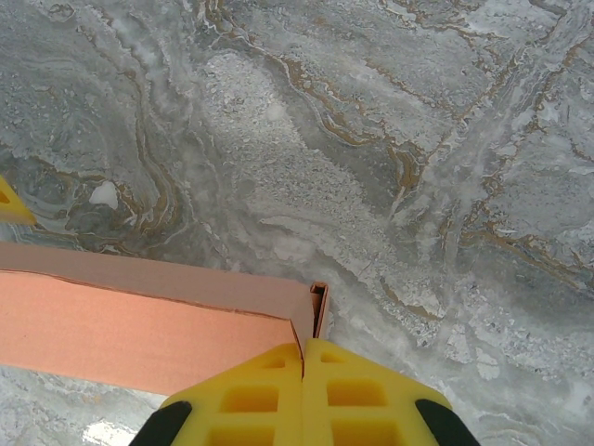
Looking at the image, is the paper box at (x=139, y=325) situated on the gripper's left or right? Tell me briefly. For alignment with the paper box at (x=139, y=325), the direction of travel is left.
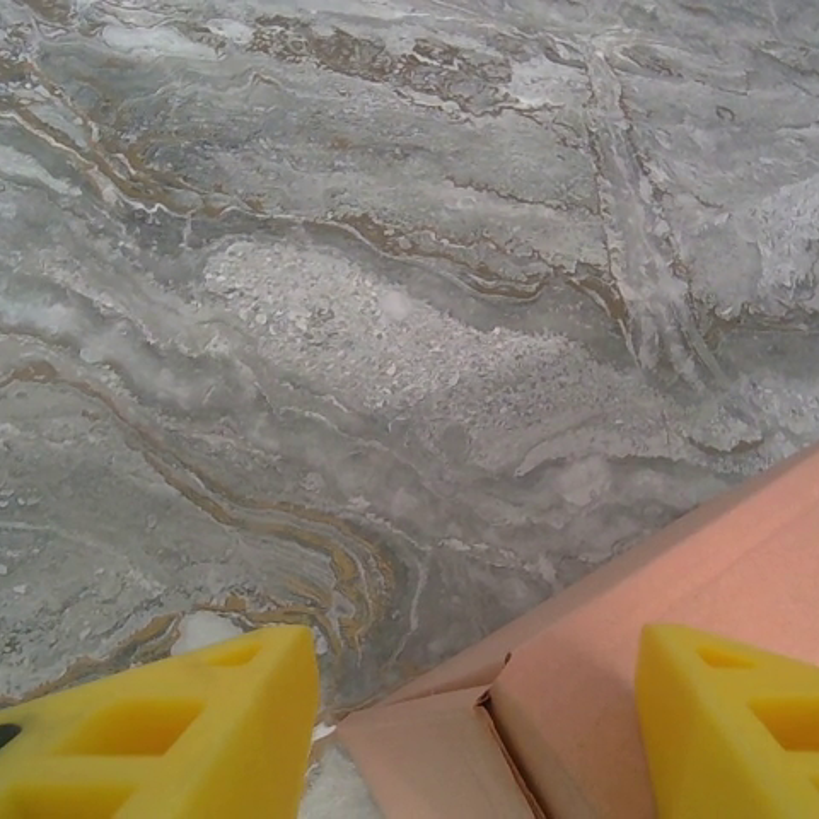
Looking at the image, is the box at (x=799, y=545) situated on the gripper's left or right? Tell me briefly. For alignment with the box at (x=799, y=545), the direction of travel is right.
